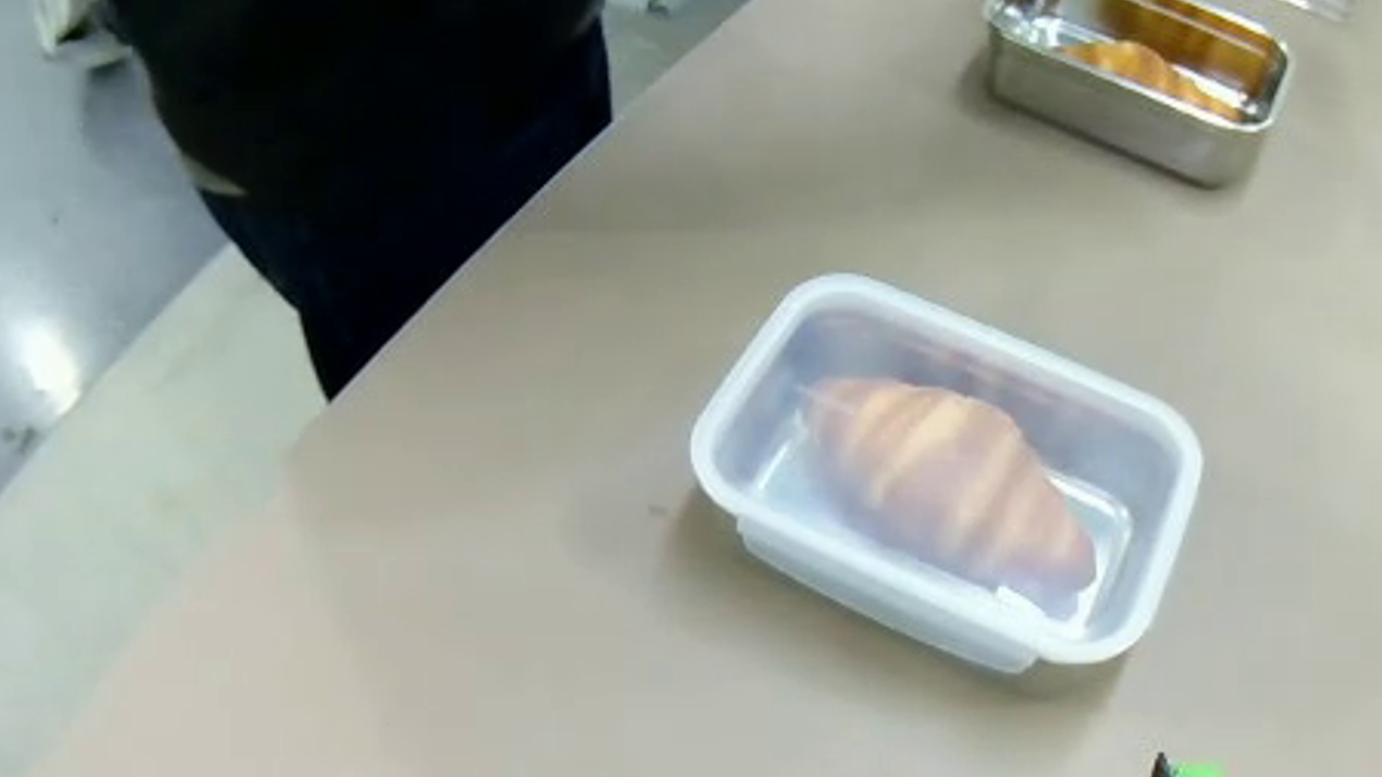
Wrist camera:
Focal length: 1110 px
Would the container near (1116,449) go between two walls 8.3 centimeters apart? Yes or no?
no

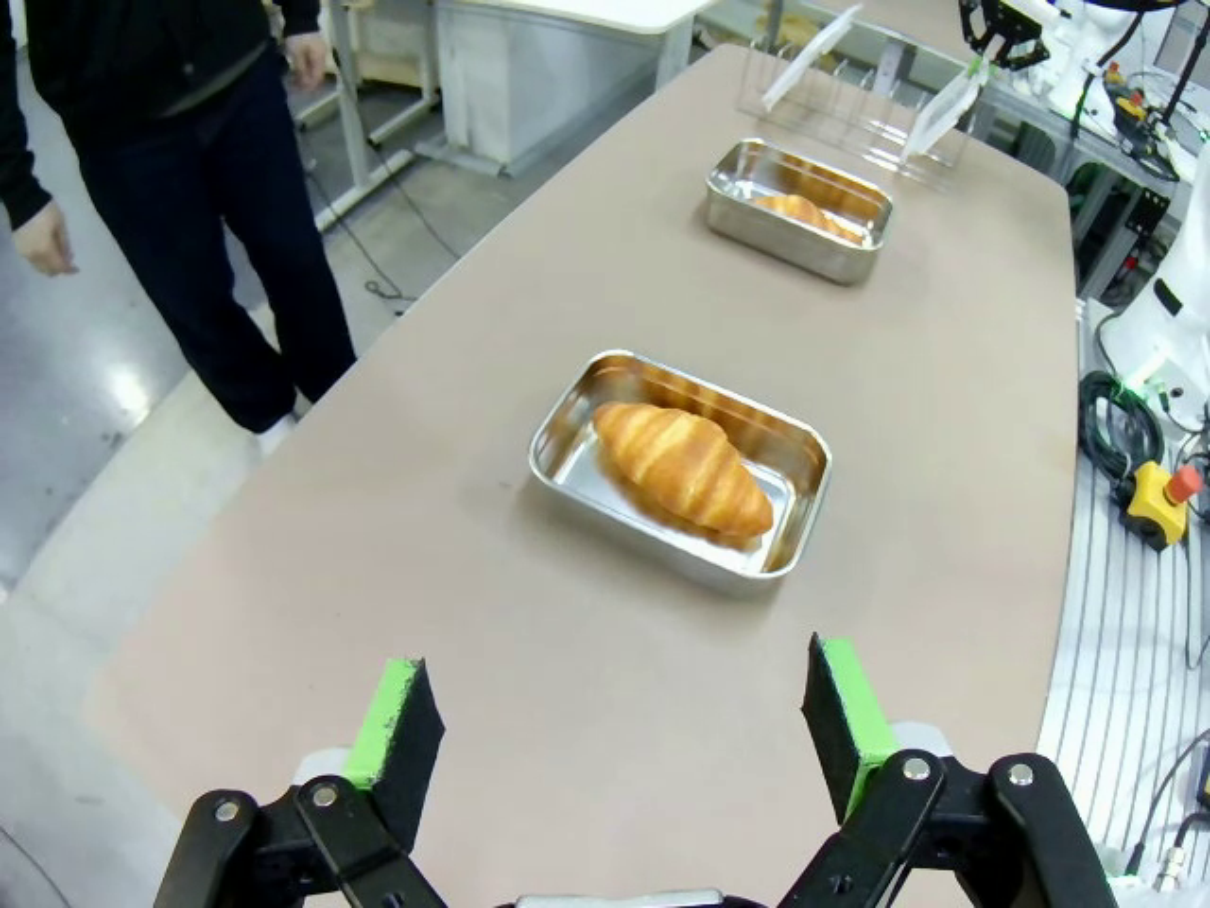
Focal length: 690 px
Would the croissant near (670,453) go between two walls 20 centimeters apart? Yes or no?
yes

